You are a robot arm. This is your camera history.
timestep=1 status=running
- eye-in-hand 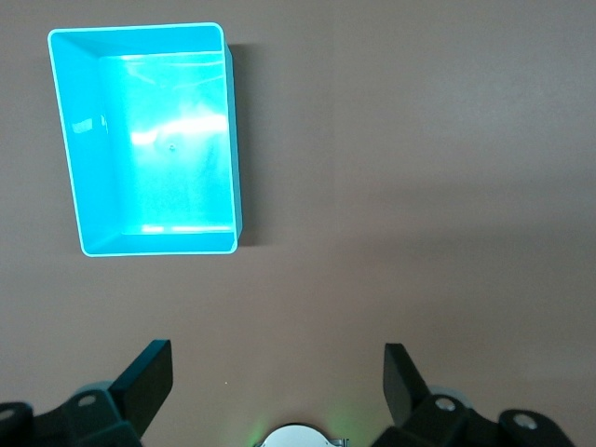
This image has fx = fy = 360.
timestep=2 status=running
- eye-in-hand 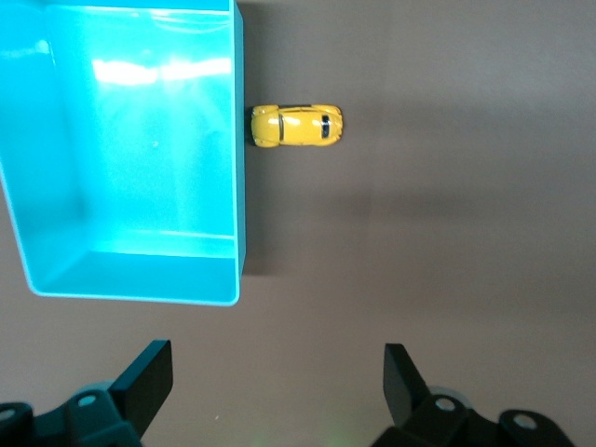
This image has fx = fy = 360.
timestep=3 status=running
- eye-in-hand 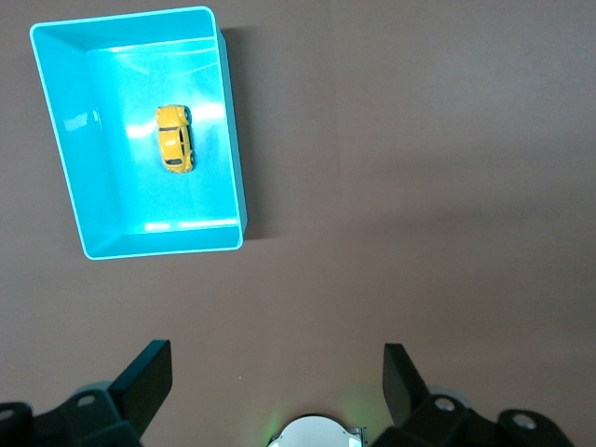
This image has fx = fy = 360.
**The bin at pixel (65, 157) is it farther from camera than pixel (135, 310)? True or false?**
false

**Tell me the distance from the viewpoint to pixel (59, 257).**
about 0.64 metres

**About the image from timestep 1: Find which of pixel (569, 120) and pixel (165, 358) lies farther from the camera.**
pixel (569, 120)

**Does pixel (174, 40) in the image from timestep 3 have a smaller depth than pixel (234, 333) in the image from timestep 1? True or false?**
true

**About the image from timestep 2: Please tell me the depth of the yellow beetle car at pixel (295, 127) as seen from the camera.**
about 0.41 metres

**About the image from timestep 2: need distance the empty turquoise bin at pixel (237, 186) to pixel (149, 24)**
about 0.21 metres

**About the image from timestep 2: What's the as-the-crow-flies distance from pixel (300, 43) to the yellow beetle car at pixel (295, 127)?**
about 0.09 metres

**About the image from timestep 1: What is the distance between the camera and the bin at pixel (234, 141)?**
about 0.58 metres

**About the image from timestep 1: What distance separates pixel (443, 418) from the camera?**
about 0.10 metres

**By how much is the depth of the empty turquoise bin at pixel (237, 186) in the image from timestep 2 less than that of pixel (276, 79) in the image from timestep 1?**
0.21 metres

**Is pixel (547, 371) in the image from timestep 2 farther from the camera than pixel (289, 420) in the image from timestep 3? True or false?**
false

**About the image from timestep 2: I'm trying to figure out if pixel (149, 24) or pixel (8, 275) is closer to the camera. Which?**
pixel (149, 24)

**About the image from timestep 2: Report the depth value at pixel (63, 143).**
about 0.44 metres

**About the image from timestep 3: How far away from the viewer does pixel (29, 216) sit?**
about 0.62 metres

